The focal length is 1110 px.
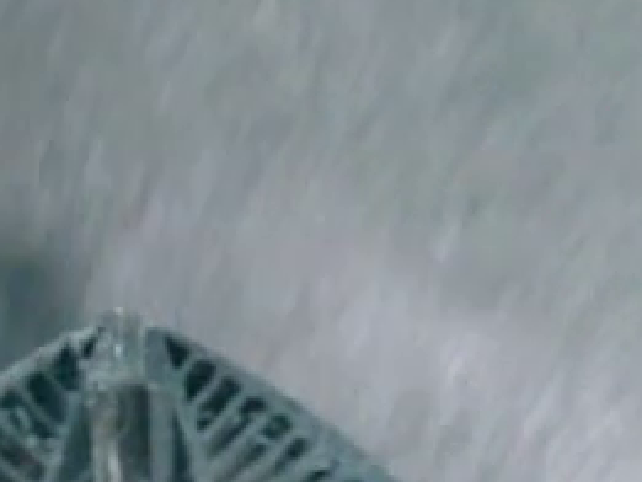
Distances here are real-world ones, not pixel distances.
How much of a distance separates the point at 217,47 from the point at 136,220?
0.082 ft

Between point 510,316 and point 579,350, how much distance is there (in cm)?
1.1

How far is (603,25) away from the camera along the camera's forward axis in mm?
160

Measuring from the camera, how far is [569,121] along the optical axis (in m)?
0.157

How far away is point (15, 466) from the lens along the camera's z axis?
0.344 ft

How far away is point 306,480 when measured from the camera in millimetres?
102

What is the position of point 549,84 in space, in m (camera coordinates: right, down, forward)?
(0.032, -0.022, 0.157)

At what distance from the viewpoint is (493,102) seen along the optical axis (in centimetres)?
15.4

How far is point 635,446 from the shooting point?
15.8cm

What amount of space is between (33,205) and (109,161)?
0.036 feet

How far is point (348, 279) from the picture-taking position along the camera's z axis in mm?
146

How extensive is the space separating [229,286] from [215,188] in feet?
0.042

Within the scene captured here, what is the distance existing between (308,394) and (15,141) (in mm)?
49

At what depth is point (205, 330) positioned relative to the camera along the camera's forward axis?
0.140m

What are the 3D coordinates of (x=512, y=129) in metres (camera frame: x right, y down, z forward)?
(0.026, -0.015, 0.155)

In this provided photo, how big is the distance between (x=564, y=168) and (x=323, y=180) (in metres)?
0.035

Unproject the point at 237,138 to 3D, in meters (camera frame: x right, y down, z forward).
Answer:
(-0.011, -0.013, 0.143)

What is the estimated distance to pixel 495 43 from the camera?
0.154m
